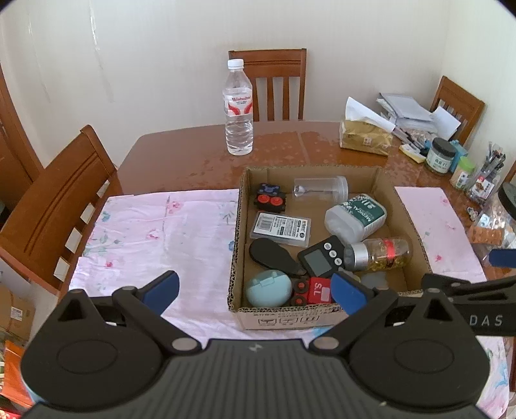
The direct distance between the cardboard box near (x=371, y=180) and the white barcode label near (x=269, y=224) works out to 21 cm.
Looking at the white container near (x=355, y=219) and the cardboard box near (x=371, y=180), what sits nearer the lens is the white container.
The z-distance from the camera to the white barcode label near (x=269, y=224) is 36 cm.
